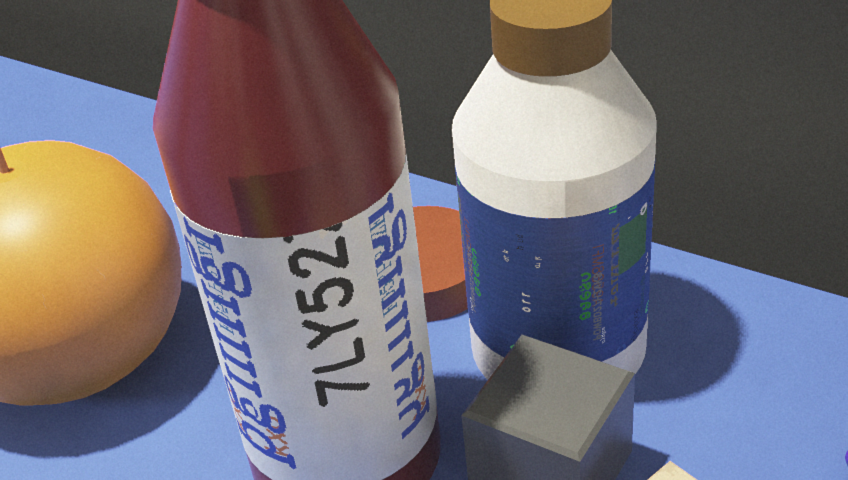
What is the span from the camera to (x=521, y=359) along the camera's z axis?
29.6 centimetres

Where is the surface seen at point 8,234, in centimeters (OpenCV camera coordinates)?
(-11.2, -0.1, 30.0)

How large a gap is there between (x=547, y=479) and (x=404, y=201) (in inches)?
3.21

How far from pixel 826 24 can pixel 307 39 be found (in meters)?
0.30

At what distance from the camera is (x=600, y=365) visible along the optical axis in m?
0.29

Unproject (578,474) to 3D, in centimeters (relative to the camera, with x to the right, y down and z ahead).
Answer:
(3.8, 5.7, 27.3)

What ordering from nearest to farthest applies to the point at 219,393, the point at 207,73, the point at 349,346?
the point at 207,73, the point at 349,346, the point at 219,393

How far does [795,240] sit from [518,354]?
0.28 meters

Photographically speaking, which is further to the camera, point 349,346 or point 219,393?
point 219,393

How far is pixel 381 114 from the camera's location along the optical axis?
238 mm

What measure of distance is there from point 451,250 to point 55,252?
12.7cm

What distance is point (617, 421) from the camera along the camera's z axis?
0.29 meters

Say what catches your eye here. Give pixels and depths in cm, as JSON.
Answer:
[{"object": "bottle", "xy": [556, 188], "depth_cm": 27.8}]

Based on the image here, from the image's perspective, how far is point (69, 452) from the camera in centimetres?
33.0

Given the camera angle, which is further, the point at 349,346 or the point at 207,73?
the point at 349,346

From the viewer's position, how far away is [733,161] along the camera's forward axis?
20.46 inches

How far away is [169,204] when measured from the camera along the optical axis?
1.392 ft

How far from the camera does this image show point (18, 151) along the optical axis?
1.064ft
